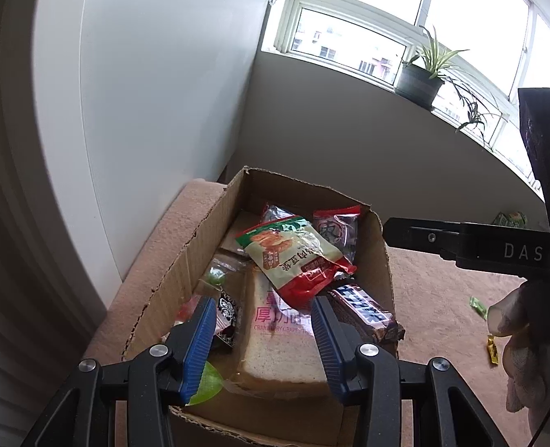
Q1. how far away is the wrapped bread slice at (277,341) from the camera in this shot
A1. 16.4 centimeters

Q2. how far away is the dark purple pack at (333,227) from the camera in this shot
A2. 25.9 centimeters

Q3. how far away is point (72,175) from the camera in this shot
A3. 11.2 centimeters

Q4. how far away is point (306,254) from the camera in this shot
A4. 21.6 centimeters

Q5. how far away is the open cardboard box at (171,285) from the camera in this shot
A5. 16.3 centimeters

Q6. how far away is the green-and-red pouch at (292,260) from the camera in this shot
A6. 21.1 centimeters

